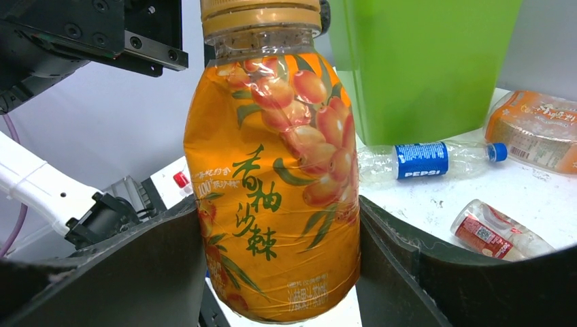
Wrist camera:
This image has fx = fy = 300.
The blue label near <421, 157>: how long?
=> 8 cm
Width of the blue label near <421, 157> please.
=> 5 cm
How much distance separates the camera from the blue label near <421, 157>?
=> 47 cm
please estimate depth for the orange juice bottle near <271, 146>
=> 9 cm
